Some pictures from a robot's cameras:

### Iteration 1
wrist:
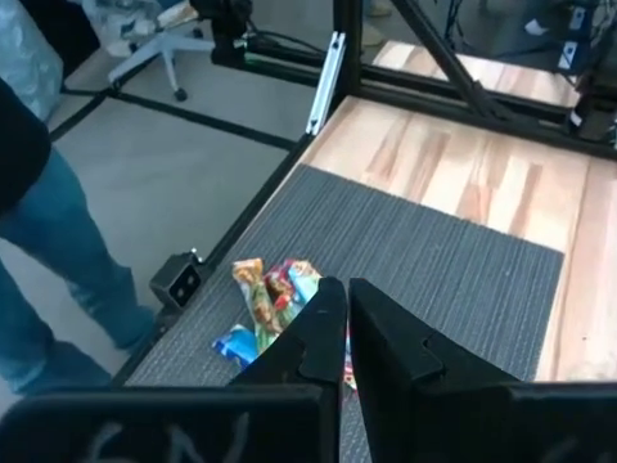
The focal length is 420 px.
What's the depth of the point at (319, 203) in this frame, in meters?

0.56 metres


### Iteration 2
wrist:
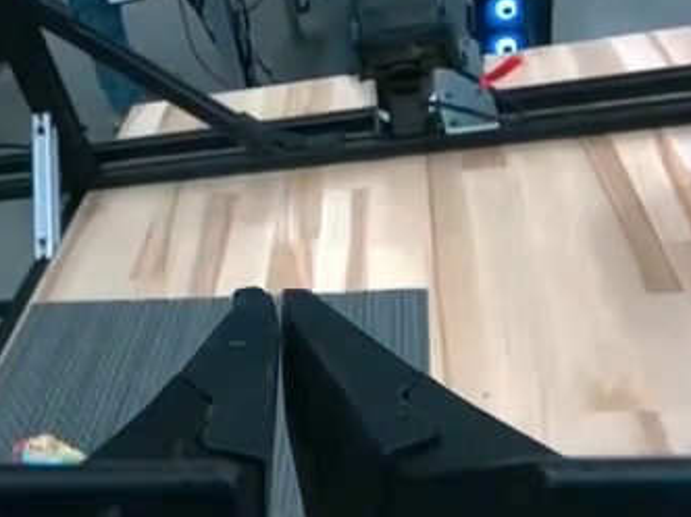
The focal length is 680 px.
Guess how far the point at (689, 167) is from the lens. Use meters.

0.62 metres

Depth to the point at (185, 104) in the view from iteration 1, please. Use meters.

2.15 metres


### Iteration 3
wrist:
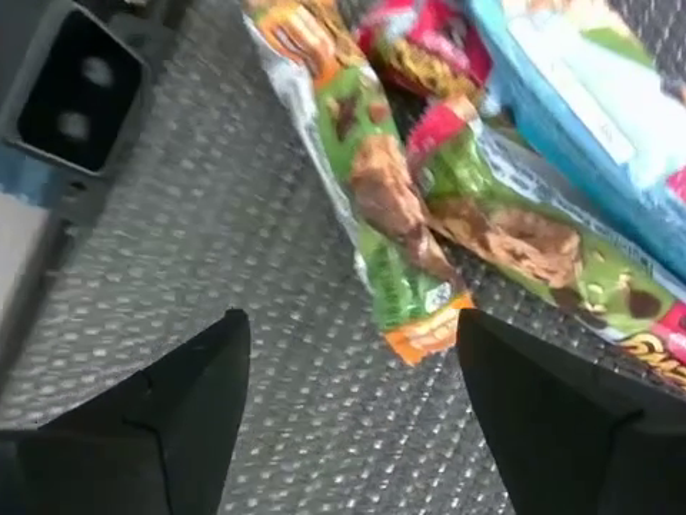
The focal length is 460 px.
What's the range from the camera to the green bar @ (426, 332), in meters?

0.13 metres

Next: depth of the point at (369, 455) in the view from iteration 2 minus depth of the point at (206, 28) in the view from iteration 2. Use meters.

-1.67 metres

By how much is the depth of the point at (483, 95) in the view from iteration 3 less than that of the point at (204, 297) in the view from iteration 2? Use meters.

0.44 metres

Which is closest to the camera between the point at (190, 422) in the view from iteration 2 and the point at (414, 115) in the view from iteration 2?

The point at (190, 422) in the view from iteration 2

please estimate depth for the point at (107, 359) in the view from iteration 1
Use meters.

1.30 metres

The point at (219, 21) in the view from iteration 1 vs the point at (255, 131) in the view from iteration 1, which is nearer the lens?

The point at (219, 21) in the view from iteration 1

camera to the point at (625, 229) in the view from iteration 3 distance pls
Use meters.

0.13 metres

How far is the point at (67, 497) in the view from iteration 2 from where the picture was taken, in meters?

0.03 metres

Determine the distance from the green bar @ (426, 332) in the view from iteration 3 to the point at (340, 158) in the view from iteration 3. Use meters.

0.05 metres

